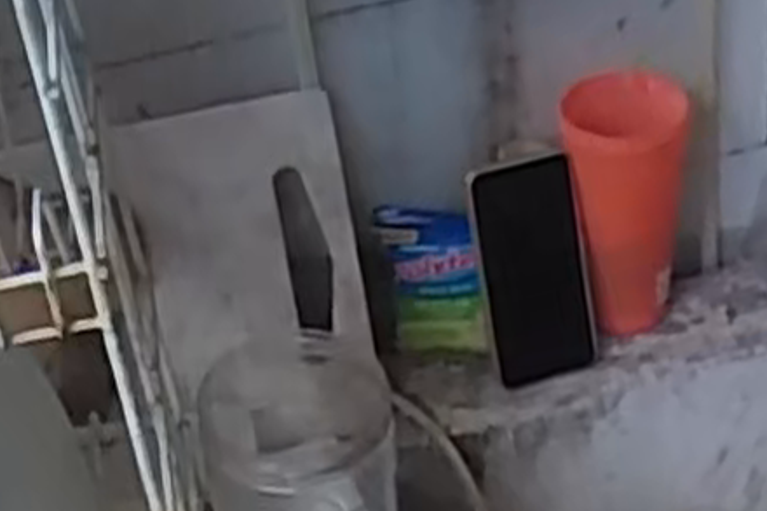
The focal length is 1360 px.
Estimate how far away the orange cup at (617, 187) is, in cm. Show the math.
Edges: (622, 69), (639, 334)
Physical size across the view ≈ 19.6 cm
Size in pixels = √((639 - 622)² + (334 - 69)²) = 266 px
Depth = focal length · physical size / size in pixels = 1360 · 19.6 / 266 = 100.2 cm
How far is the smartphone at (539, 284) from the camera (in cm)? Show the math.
Edges: (514, 159), (551, 378)
Physical size across the view ≈ 15.8 cm
Size in pixels = √((551 - 514)² + (378 - 159)²) = 222 px
Depth = focal length · physical size / size in pixels = 1360 · 15.8 / 222 = 96.8 cm
